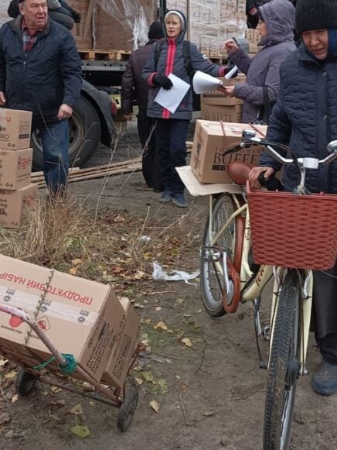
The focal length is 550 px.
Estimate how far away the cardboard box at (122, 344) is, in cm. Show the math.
Edges: (131, 303), (113, 388)
Actual size ≈ 38.3 cm
Apparent size = √((131 - 113)² + (388 - 303)²) = 87 px
Distance from the camera = focal length × actual size / apparent size = 550 × 38.3 / 87 = 242.1 cm
